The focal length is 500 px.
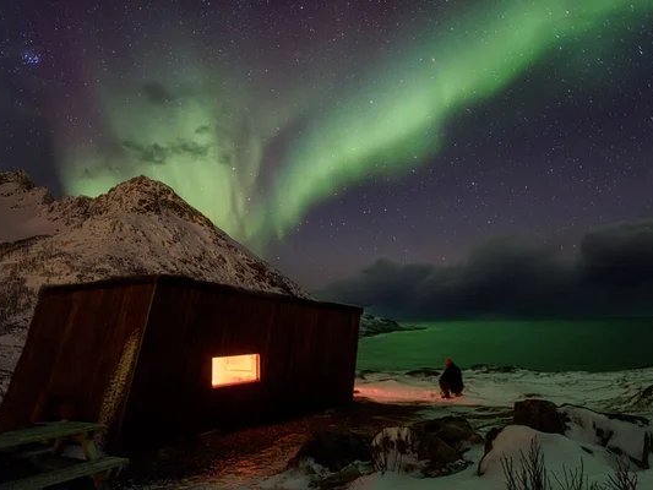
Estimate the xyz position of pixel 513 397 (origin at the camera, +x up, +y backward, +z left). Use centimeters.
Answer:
(-555, -1814, -681)

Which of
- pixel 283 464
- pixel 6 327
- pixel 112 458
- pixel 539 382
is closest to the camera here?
pixel 112 458

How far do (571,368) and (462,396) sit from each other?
48.3m

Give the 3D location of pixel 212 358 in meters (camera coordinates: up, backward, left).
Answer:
(-2.54, -11.26, 2.55)

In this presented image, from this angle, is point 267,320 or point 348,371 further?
point 348,371

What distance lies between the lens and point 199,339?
1101 centimetres

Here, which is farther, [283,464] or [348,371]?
[348,371]

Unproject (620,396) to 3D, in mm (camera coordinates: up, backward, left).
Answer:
(-5279, -17344, -10246)

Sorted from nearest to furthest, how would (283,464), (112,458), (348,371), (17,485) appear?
(17,485), (112,458), (283,464), (348,371)

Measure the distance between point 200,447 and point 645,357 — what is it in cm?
8421

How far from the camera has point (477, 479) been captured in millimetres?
6340

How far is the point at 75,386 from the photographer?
32.6 ft

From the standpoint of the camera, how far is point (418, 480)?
6.80m

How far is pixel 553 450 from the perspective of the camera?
6460 mm

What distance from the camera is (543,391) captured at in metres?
20.3

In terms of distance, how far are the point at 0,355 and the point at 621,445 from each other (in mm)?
40231

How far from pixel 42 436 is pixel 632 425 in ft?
27.0

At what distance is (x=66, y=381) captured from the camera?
10102 millimetres

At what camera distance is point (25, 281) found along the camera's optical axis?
7637 centimetres

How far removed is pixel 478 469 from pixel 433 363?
6736 centimetres

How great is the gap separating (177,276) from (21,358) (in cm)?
397

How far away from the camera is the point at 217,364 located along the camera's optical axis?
11612 millimetres

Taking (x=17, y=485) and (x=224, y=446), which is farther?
(x=224, y=446)
